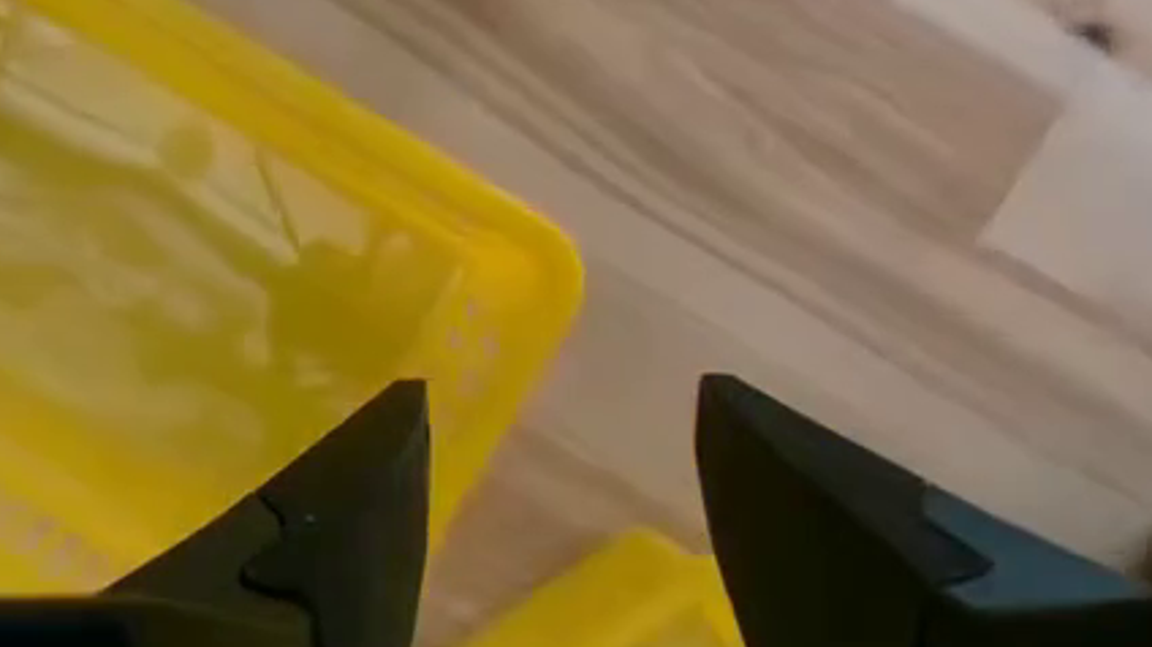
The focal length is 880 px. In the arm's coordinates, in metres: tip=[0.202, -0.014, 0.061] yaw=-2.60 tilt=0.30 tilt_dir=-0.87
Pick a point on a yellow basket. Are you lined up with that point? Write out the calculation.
Yellow basket: at (14, 289)
Going straight down, the gripper lands at: (559, 327)
Error right in the picture ≈ -0.116 m
Error up in the picture ≈ 0.008 m
Picture right, in the arm's axes = (cos(yaw), sin(yaw)) = (cos(-2.60), sin(-2.60)) = (-0.857, -0.516)
Picture up, in the arm's axes = (-sin(yaw), cos(yaw)) = (0.516, -0.857)
Move = error right × picture right + error up × picture up = -0.116 × (-0.857, -0.516) + 0.008 × (0.516, -0.857) = (0.104, 0.053) m
Goal = tip + move = (0.202, -0.014) + (0.104, 0.053) = (0.306, 0.039) m
Distance to move = √(0.104² + 0.053²) = 0.117 m
Lined up (within 0.02 m)? 0.117 ≥ 0.02, so no
